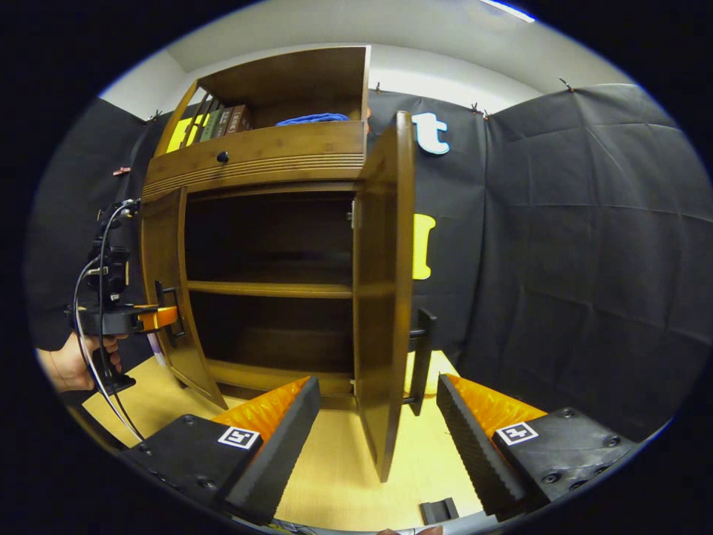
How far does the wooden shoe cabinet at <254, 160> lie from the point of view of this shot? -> The z-distance from the camera to the wooden shoe cabinet at <254, 160> is 39.8cm.
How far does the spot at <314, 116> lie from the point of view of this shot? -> The z-distance from the camera to the spot at <314, 116> is 47.6cm.
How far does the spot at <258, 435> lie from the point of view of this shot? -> The z-distance from the camera to the spot at <258, 435> is 6.5cm.
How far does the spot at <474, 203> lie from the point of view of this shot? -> The z-distance from the camera to the spot at <474, 203> is 106.7cm.
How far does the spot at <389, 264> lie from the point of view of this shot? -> The z-distance from the camera to the spot at <389, 264> is 16.9cm.
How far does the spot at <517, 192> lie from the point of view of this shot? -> The z-distance from the camera to the spot at <517, 192> is 85.6cm.
